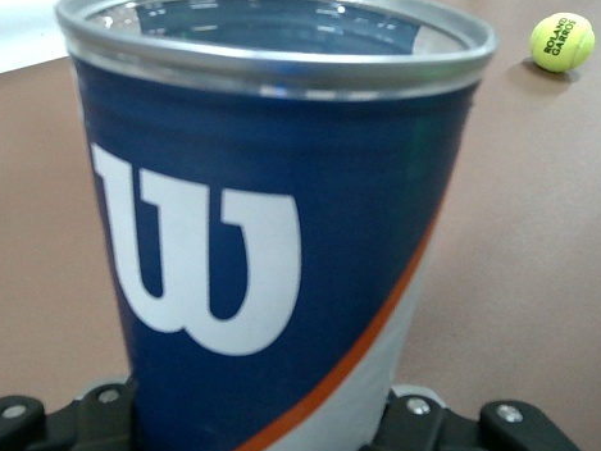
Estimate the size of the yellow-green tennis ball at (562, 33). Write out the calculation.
Real size ≈ 6.9 cm
Edges: (562, 13), (562, 71)
Size in the image = 71 - 13 = 58 px
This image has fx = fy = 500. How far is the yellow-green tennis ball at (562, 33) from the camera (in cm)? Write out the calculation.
Depth = focal length * real size / size in the image = 500 * 6.9 / 58 = 59.5 cm
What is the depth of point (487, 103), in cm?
51.8
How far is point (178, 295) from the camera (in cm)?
8.8
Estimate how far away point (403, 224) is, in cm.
8.5
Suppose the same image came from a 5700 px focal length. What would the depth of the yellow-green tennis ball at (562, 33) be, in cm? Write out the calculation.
Depth = focal length * real size / size in the image = 5700 * 6.9 / 58 = 678.1 cm
